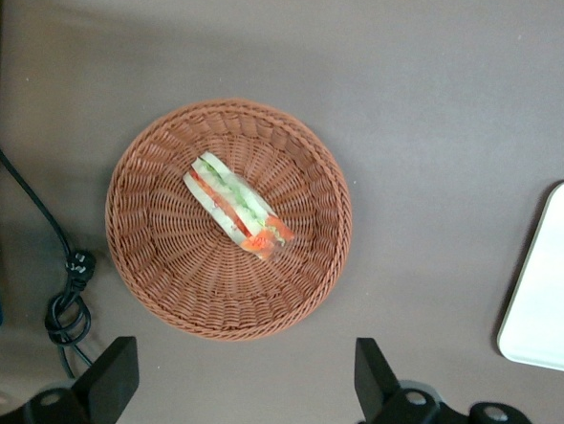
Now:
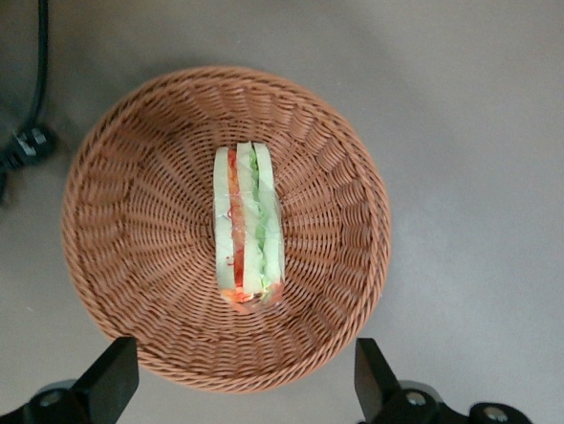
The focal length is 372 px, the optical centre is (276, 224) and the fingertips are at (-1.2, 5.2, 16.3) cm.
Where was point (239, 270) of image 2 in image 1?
[244, 229]
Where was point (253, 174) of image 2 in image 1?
[213, 173]
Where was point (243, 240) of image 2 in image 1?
[233, 212]
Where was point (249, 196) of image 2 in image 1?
[219, 187]
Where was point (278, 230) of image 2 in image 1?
[249, 190]
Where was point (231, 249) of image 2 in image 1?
[230, 221]
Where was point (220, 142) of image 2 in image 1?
[181, 172]
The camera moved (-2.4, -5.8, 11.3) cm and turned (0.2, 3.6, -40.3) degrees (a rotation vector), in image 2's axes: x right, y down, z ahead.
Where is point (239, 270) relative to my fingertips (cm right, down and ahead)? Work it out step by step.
In image 1: (244, 229)
Lens distortion: small
Corrected for the turn = (244, 229) rotated by (-0.2, -3.6, 40.3) degrees = (226, 200)
Parallax in y = 200 − 270 = -70 px
Pixels from centre = 200 − 224 = -24 px
Depth = (focal length × move down − pixels from centre × move ahead) / parallax = (372 × (-5.8) − (-24) × 11.3) / (-70) = (-2157.6 − (-271.2)) / (-70) = -1886.4 / (-70) = 26.9 cm
Right of the camera = (x − centre x) × depth / focal length = (239 − 276) × 26.9 / 372 = -2.7 cm
Down from the camera = (y − centre y) × depth / focal length = (270 − 224) × 26.9 / 372 = 3.3 cm
Offset = (right, down, depth) − fingertips = (-2.7, 3.3, 26.9) − (-1.2, 5.2, 16.3) = (-1.5, -1.9, 10.6) cm
Is that point where the fingertips would close? no
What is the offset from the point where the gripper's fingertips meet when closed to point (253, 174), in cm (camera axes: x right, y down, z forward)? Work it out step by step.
In image 1: (213, 173)
Lens distortion: small
Corrected for the turn = (213, 173) rotated by (-0.2, -3.6, 40.3) degrees = (239, 137)
Parallax in y = 137 − 174 = -37 px
Pixels from centre = 137 − 224 = -87 px
Depth = (focal length × move down − pixels from centre × move ahead) / parallax = (372 × (-5.8) − (-87) × 11.3) / (-37) = (-2157.6 − (-983.1)) / (-37) = -1174.5 / (-37) = 31.7 cm
Right of the camera = (x − centre x) × depth / focal length = (253 − 276) × 31.7 / 372 = -2.0 cm
Down from the camera = (y − centre y) × depth / focal length = (174 − 224) × 31.7 / 372 = -4.3 cm
Offset = (right, down, depth) − fingertips = (-2.0, -4.3, 31.7) − (-1.2, 5.2, 16.3) = (-0.8, -9.5, 15.4) cm
Is that point where the fingertips would close? no
